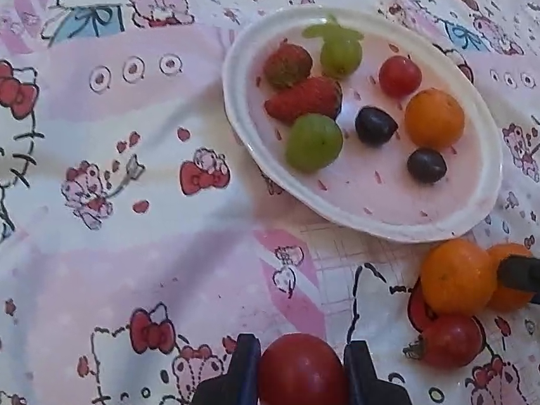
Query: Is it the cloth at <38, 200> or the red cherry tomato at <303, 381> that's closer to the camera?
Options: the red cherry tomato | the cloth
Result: the red cherry tomato
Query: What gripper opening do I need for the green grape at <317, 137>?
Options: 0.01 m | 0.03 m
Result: 0.03 m
